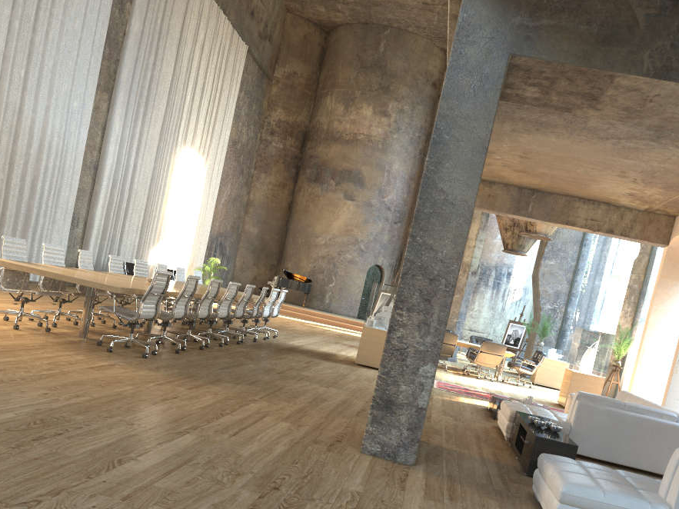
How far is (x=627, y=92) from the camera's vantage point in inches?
220

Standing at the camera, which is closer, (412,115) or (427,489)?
(427,489)

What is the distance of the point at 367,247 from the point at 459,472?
21.8 meters

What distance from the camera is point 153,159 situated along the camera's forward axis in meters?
18.6

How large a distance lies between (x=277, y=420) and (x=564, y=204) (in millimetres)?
8670

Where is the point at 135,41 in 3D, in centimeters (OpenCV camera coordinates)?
(-479, -496, 1675)

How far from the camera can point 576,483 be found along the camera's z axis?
417 centimetres

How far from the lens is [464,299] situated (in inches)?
740

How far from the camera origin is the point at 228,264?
26.9 metres

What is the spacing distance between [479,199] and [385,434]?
330 inches

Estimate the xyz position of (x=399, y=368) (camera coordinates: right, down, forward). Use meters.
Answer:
(0.48, 0.90, 5.29)

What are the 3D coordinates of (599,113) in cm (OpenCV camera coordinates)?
(230, -123, 621)

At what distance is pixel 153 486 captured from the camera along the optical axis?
11.4 feet

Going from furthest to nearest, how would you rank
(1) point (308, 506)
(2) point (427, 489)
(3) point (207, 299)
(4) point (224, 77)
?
(4) point (224, 77) → (3) point (207, 299) → (2) point (427, 489) → (1) point (308, 506)

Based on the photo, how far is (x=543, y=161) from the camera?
1065 centimetres

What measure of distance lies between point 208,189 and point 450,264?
18.5 metres

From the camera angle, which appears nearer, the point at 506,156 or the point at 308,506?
the point at 308,506

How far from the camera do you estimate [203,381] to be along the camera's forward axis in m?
6.98

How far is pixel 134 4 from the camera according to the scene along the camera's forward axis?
650 inches

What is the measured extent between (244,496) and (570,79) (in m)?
4.11

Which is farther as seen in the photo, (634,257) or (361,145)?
(634,257)

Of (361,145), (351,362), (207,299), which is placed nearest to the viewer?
(207,299)

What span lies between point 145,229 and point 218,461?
15398mm
